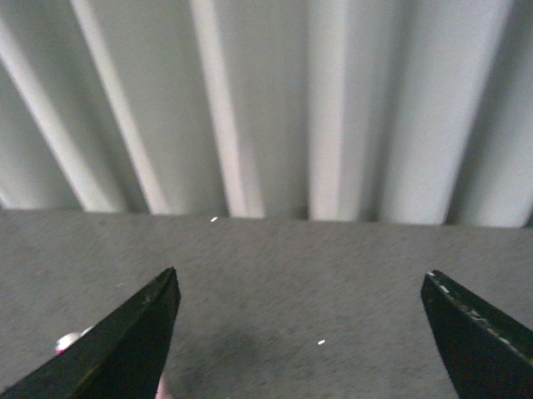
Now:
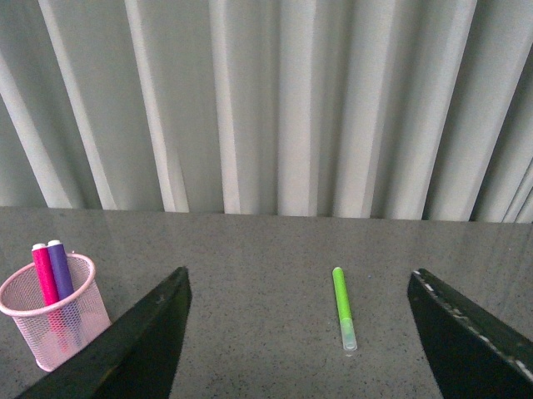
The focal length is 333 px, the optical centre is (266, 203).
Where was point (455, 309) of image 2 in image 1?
on the gripper
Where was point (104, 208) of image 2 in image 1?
[154, 211]
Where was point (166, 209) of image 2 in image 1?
[235, 214]
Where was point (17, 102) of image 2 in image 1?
[26, 82]
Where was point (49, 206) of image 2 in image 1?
[86, 210]
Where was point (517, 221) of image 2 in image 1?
out of view
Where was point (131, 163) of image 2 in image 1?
[185, 155]
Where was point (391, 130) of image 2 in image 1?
out of view
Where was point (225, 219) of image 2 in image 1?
[318, 229]
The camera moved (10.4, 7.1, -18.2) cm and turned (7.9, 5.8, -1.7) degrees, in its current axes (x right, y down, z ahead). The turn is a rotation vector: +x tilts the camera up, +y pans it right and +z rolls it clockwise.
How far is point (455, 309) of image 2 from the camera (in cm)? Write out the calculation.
Same point in image 1: it moves with the camera, so can't triangulate
Estimated depth ≈ 7.8 cm
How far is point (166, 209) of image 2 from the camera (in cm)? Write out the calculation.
Same point in image 1: (235, 214)
Lens distortion: small
With the camera's turn undone = (235, 214) rotated by (-7.9, -5.8, 1.7) degrees = (199, 260)
Disparity in y = 260 − 209 = 51 px
Pixels from centre = 260 − 203 = 57 px
Depth = (focal length × move down − pixels from centre × move ahead) ÷ disparity = (333 × 7.1 − 57 × (-18.2)) ÷ 51 = (2364.3 − (-1037.4)) ÷ 51 = 3401.7 ÷ 51 = 66.7 cm
